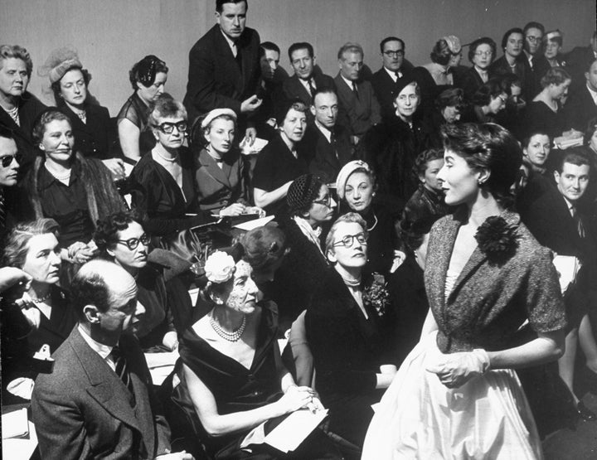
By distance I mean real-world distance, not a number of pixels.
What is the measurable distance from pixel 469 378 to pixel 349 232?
0.97 metres

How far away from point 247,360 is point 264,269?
49 cm

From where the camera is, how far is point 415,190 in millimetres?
3730

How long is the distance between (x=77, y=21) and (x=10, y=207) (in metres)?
0.78

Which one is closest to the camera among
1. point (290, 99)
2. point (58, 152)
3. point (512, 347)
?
point (512, 347)

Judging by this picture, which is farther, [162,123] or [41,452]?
[162,123]

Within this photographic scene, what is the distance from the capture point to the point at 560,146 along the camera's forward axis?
3.96 metres

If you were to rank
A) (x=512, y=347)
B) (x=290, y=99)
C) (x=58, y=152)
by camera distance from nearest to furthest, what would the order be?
(x=512, y=347) → (x=58, y=152) → (x=290, y=99)

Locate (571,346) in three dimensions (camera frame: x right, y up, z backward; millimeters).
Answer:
(1259, -539, -3748)

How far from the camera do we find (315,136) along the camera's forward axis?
4.06 meters

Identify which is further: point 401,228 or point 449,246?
point 401,228

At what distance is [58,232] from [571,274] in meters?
2.24

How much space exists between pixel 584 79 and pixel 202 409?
8.79 feet

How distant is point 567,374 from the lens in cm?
373

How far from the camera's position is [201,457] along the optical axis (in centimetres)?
322

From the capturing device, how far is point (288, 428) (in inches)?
126

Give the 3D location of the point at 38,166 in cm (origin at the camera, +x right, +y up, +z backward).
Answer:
(-103, 25, -323)

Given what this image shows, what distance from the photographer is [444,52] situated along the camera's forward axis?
3.96m

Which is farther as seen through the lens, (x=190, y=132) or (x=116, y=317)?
(x=190, y=132)

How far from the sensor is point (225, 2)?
3594 millimetres

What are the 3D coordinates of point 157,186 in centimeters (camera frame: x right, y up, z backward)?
(-61, 19, -352)

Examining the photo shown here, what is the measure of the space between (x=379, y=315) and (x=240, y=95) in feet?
4.06

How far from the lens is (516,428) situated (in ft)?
9.23
